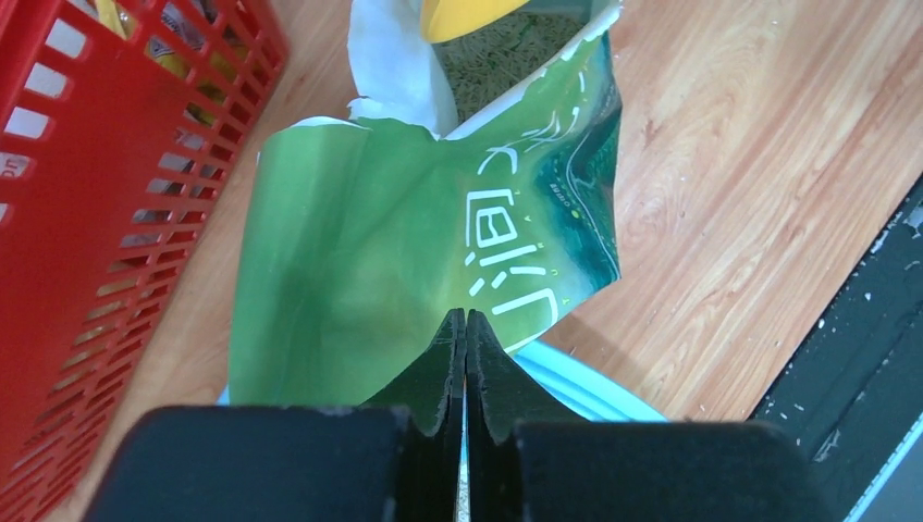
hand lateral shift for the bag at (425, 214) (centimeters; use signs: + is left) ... +1.5
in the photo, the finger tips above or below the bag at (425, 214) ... below
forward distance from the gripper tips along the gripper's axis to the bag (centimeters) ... 4.0
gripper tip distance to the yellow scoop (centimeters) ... 8.4
